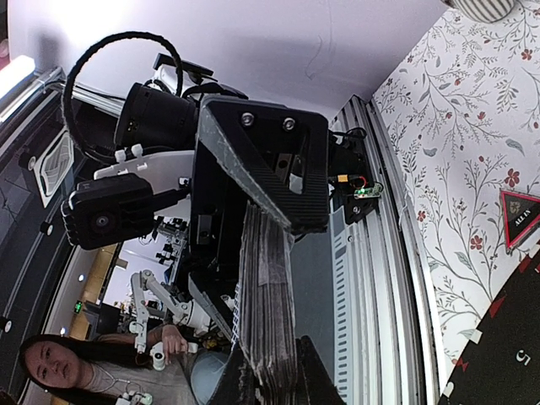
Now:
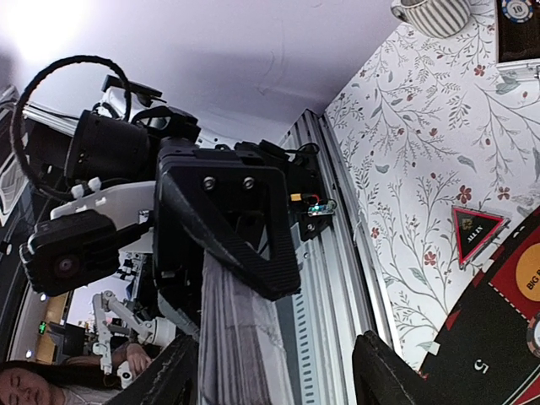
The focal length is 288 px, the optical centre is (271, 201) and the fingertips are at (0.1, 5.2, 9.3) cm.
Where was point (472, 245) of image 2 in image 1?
[520, 229]
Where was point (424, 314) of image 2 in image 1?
[468, 300]
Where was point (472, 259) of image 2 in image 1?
[519, 244]
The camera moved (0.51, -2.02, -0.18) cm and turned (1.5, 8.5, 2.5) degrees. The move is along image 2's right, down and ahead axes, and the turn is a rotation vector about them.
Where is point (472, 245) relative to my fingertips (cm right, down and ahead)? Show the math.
Same point in image 1: (520, 229)
Lens distortion: too large to triangulate
Depth ≈ 22.1 cm
Right of the camera ≈ 18.8 cm
Down from the camera ≈ 4.2 cm
Offset = (right, down, depth) − fingertips = (18.8, 4.2, 22.1) − (0.1, 5.2, 9.3) = (18.7, -1.0, 12.8) cm
If I closed now, would that point be between the fingertips? no
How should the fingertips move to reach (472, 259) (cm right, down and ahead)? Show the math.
Same point in image 1: (519, 244)
Lens distortion: too large to triangulate
Depth ≈ 22.4 cm
Right of the camera ≈ 19.2 cm
Down from the camera ≈ 5.5 cm
Offset = (right, down, depth) − fingertips = (19.2, 5.5, 22.4) − (0.1, 5.2, 9.3) = (19.1, 0.3, 13.1) cm
If I closed now, would that point be between the fingertips? no
